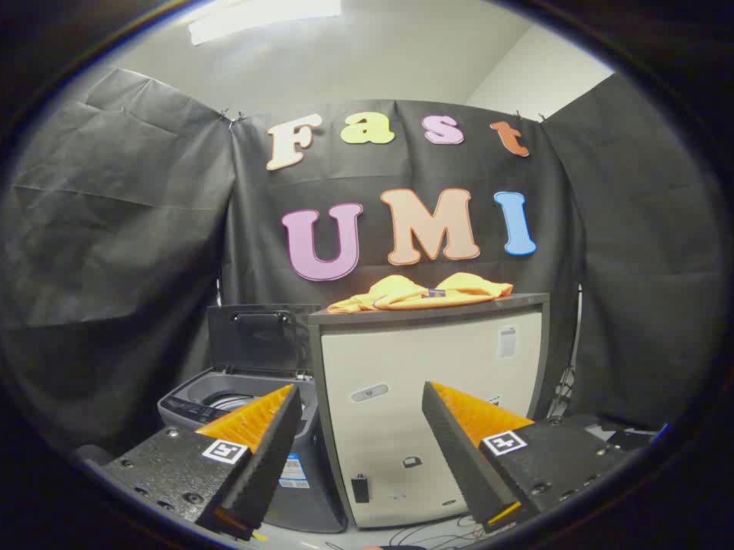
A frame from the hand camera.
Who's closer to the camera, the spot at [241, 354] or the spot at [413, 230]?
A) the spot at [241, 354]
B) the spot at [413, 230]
A) the spot at [241, 354]
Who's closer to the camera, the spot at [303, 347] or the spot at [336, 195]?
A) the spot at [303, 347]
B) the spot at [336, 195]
A) the spot at [303, 347]
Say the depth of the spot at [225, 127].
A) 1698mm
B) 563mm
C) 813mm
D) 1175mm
C) 813mm
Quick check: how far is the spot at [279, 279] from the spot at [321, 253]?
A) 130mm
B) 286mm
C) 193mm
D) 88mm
C) 193mm
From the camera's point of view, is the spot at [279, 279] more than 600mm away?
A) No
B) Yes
B) Yes
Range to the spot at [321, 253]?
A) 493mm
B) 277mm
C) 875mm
C) 875mm
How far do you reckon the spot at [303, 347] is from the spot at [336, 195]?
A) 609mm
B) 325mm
A) 609mm
